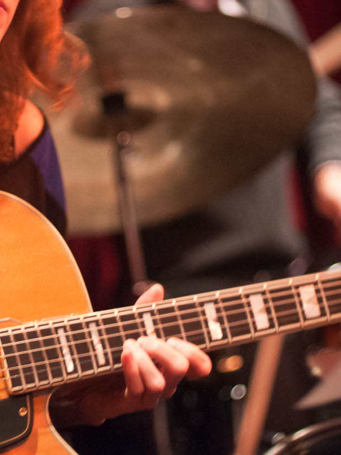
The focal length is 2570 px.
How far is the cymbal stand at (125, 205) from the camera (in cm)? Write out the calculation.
Edge pixels: (112, 91), (144, 291)
Actual span: about 22.6 cm
Apparent span = sqrt((144 - 112)^2 + (291 - 91)^2) = 203 px
Depth = focal length * actual span / apparent span = 2570 * 22.6 / 203 = 286.1 cm
